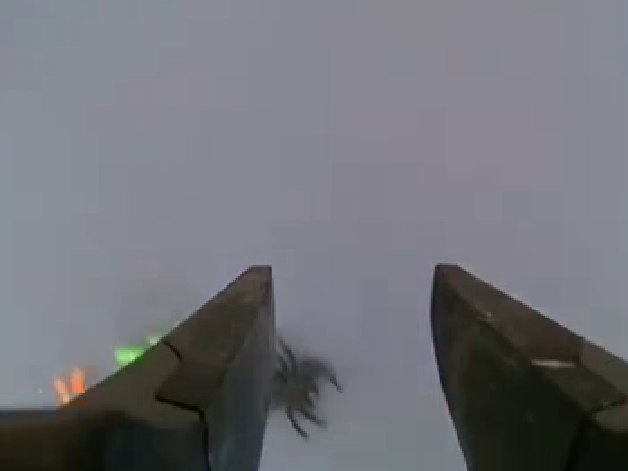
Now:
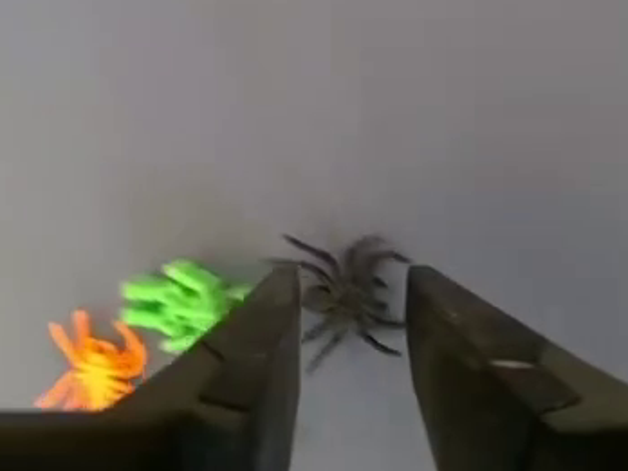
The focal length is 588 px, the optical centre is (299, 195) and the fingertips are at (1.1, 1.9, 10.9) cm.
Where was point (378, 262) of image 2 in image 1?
[317, 377]
